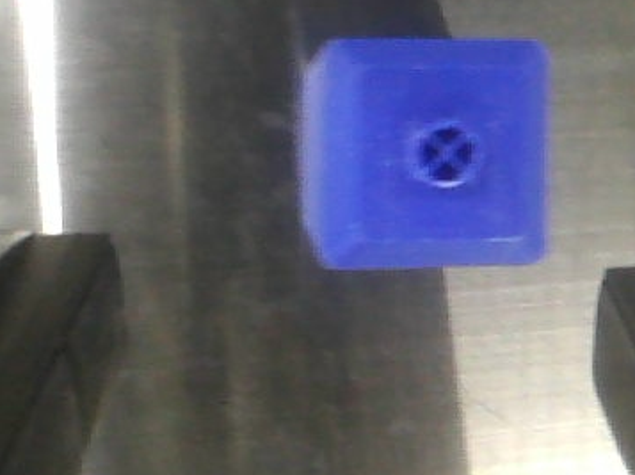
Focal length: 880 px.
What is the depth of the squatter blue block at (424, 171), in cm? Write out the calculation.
Actual size ~ 4.2 cm
Endpoints: (424, 40), (424, 265)
Size in the image = 265 - 40 = 225 px
Distance = focal length * actual size / size in the image = 880 * 4.2 / 225 = 16.4 cm
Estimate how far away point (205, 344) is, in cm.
22.1
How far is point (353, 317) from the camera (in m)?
0.226
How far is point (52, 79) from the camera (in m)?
0.221
